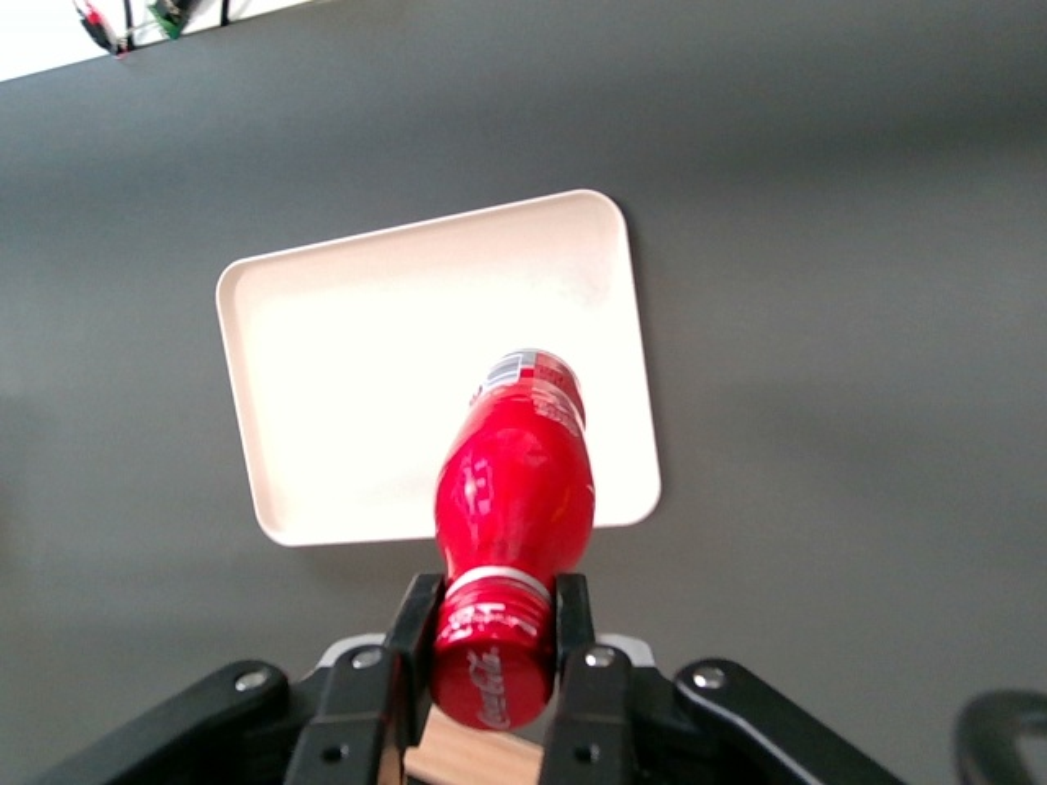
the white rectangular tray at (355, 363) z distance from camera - 0.534 m.
